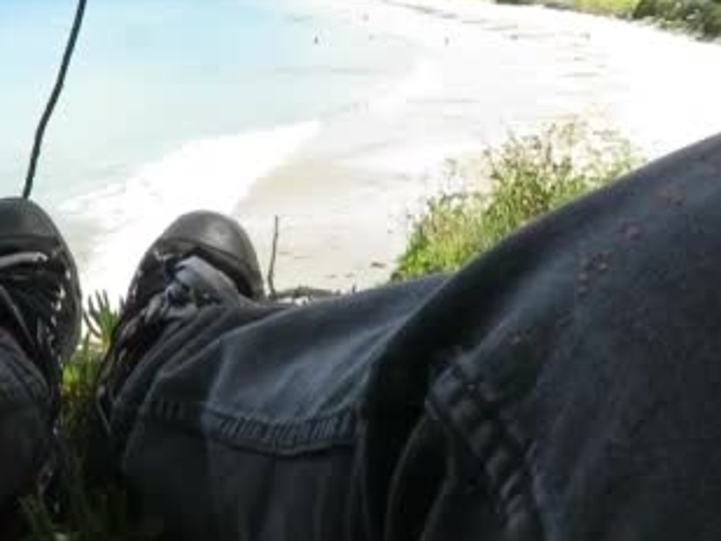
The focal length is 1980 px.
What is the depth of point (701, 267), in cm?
118.1
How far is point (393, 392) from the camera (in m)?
1.260
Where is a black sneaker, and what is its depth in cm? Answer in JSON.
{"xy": [178, 290], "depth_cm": 163.0}
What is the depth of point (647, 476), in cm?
115.3
